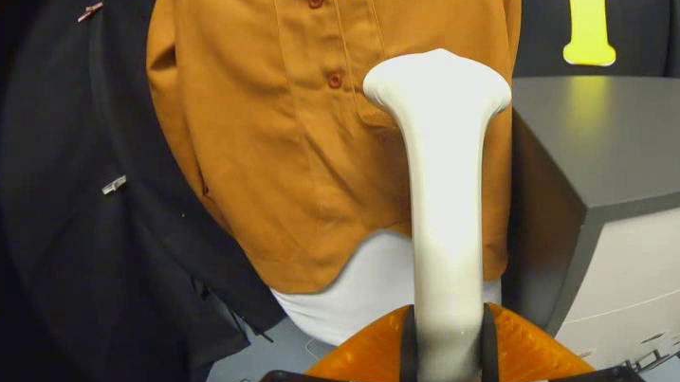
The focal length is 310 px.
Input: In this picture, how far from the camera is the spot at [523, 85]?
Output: The depth is 12.2 inches.
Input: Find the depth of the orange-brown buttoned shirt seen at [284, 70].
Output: It's 11.4 inches away.
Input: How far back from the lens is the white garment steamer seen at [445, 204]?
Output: 4.7 inches, roughly.
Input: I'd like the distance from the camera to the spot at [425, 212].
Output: Approximately 4.8 inches.
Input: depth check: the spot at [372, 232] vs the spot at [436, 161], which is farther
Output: It would be the spot at [372, 232].
